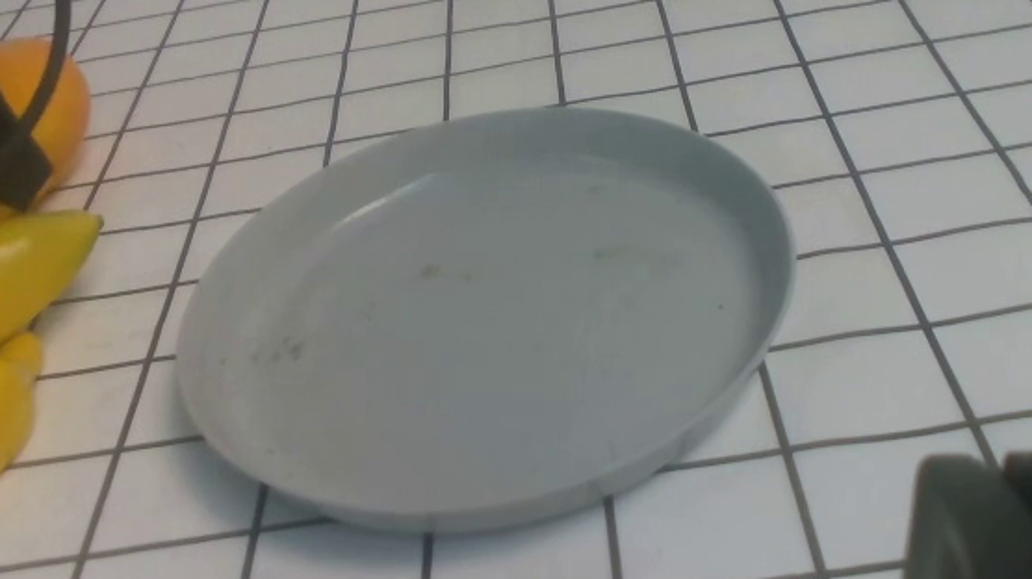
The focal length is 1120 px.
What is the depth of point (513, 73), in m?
0.483
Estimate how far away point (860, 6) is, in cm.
48.0
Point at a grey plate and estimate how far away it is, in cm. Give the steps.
Location: (483, 301)
Opposite edges: (179, 383), (792, 261)
Size in the image = √((792 − 179)² + (383 − 261)²) = 625 px
Physical size ≈ 18.6 cm
Distance from the camera = focal length × physical size / size in the image = 1120 × 18.6 / 625 = 33.3 cm
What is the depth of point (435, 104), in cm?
47.3
